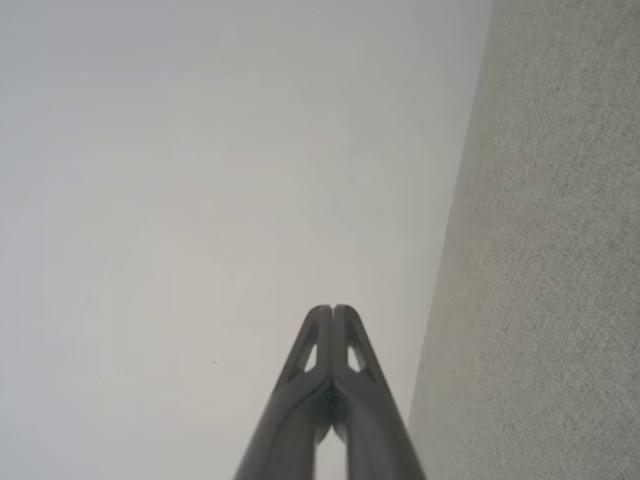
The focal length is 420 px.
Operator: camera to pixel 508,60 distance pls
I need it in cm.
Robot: 27.5 centimetres.
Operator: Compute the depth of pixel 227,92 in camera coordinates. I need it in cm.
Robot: 49.8 centimetres.
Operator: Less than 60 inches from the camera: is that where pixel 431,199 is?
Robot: Yes.
